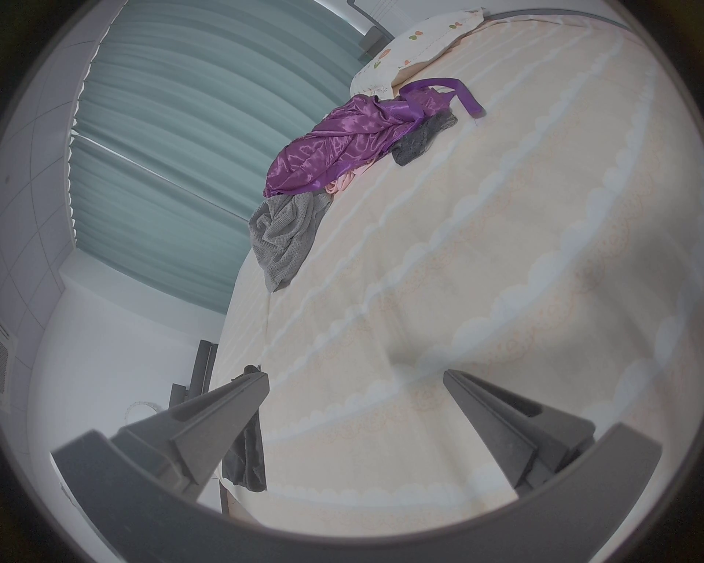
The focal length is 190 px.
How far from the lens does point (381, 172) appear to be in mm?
250

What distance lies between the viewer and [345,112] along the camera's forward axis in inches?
10.23

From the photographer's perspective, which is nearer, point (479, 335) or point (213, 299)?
point (479, 335)

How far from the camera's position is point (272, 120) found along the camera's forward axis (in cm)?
101.1

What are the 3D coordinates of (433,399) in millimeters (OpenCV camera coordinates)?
(49, 70, 98)

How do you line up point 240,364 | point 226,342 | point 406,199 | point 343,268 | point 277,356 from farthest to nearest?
1. point 226,342
2. point 240,364
3. point 277,356
4. point 343,268
5. point 406,199

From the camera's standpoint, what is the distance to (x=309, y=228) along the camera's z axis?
0.347 meters

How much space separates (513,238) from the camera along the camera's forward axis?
0.094 metres

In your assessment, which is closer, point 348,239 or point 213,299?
point 348,239

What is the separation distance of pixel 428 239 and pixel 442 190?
52 mm

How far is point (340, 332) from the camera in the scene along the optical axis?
18.7 centimetres

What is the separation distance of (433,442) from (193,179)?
194.7 centimetres

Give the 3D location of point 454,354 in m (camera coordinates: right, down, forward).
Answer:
(0.061, 0.043, 0.100)

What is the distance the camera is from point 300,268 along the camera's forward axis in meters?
0.339

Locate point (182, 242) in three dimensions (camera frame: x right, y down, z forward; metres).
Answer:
(-1.743, -0.408, 1.529)

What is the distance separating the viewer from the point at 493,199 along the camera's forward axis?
0.111 metres

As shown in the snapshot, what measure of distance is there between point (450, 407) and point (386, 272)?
0.382ft

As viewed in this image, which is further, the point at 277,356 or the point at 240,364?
the point at 240,364

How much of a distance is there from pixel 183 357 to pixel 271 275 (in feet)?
9.366

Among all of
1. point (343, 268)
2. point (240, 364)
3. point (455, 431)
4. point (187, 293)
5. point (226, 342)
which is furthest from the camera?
point (187, 293)

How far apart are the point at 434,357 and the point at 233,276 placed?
7.723ft

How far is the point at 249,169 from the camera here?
1230mm

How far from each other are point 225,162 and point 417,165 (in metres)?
1.612
